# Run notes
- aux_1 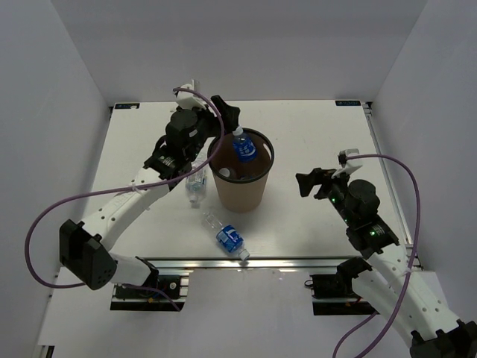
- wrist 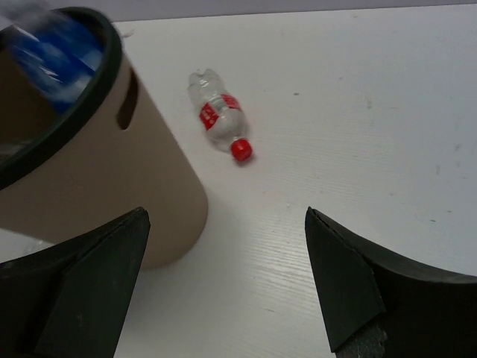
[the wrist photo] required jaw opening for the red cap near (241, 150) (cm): 3
